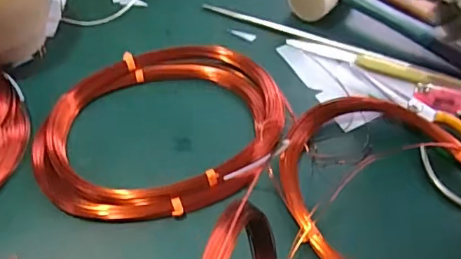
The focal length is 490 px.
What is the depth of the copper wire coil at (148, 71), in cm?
43.2
